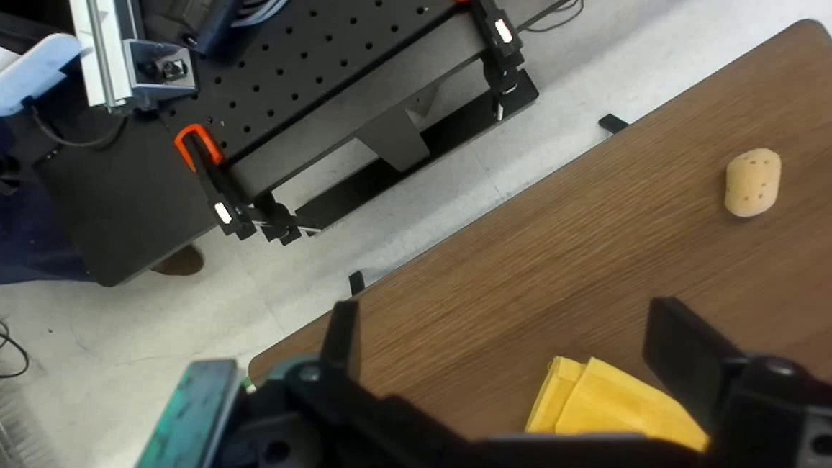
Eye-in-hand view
how long the brown plushie at (752,183) is? Tell me briefly. 5.8 cm, roughly.
What's the camera depth reading for the brown plushie at (752,183)? Tell me briefly. The brown plushie at (752,183) sits about 44.9 cm away.
